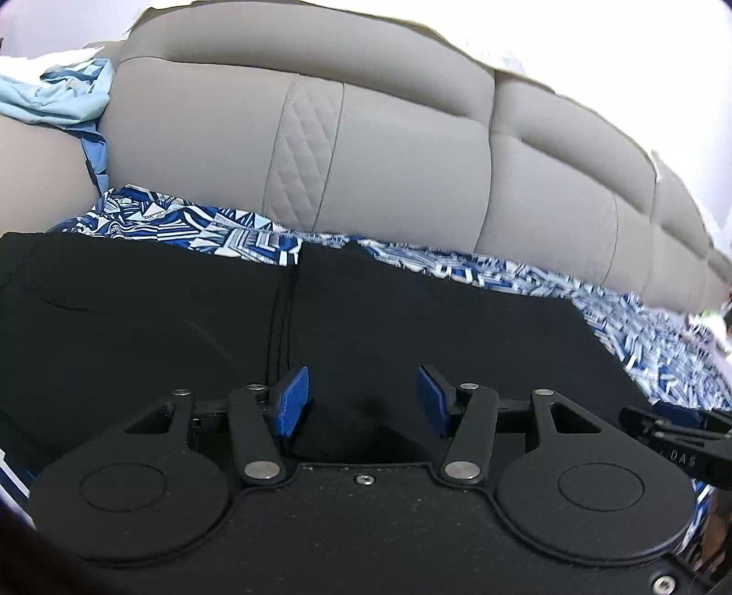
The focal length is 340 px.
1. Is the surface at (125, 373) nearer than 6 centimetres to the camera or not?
no
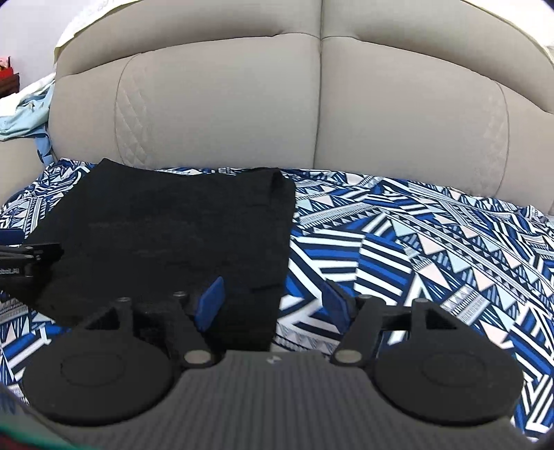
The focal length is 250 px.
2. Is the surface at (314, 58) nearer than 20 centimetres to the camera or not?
no
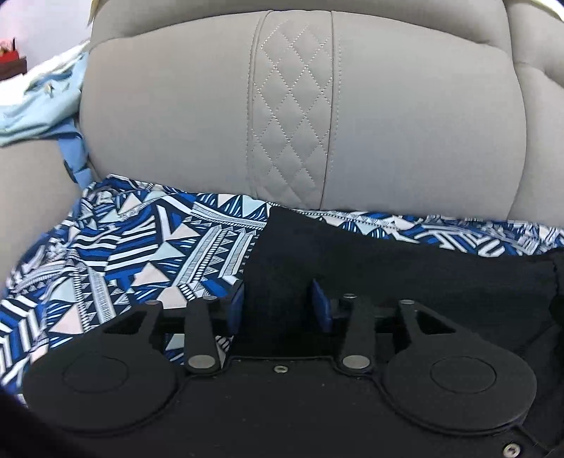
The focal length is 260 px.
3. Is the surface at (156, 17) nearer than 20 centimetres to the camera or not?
no
